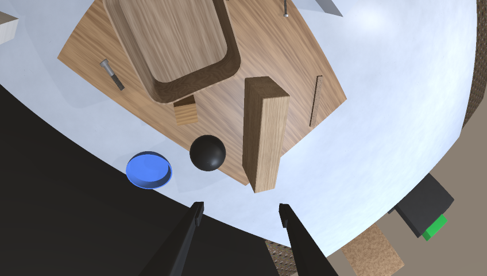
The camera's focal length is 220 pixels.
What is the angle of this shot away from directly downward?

40 deg

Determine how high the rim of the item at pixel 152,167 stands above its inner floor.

0.5 inches

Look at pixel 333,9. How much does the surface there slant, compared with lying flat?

90 deg

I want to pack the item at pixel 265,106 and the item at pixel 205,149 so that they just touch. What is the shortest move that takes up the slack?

1.6 inches

